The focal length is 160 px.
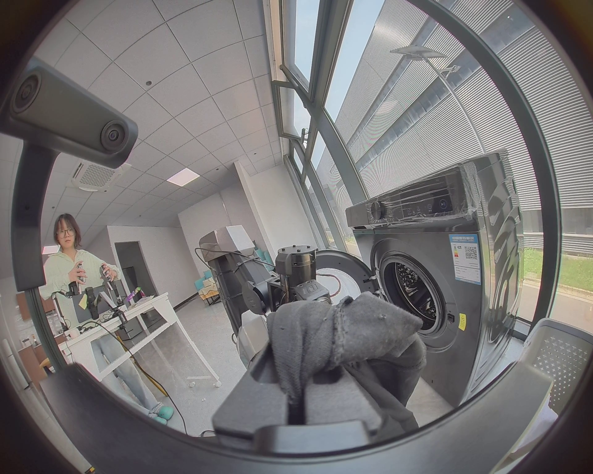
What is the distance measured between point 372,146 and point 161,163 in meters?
3.466

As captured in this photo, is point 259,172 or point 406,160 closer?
point 406,160

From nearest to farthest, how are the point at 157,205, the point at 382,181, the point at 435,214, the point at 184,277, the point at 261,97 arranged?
the point at 435,214 < the point at 382,181 < the point at 261,97 < the point at 157,205 < the point at 184,277

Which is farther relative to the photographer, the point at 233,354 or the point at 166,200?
the point at 166,200

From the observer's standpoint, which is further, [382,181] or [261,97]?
[261,97]

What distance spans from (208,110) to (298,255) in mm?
2813

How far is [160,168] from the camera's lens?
7.955 ft

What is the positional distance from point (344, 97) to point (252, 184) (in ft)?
12.859

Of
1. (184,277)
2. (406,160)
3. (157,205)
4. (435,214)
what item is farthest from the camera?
(184,277)

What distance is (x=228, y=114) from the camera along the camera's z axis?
2084 mm

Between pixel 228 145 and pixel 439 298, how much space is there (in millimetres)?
3759

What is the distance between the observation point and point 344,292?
0.741 m

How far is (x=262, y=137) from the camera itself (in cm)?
309.1

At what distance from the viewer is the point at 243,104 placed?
201.3 cm

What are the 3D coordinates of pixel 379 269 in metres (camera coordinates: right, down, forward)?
(0.368, 0.144, 0.660)

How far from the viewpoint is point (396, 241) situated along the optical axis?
1.542ft

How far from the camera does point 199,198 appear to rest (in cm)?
460.4

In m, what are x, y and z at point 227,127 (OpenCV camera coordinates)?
(-1.229, -1.951, 2.370)

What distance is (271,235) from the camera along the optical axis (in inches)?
171.62

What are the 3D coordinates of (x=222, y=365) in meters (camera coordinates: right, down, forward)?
(-0.687, 1.199, 1.163)

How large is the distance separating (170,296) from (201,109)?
209.68 inches

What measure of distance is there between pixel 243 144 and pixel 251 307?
3665 mm

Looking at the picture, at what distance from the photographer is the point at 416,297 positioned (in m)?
0.646
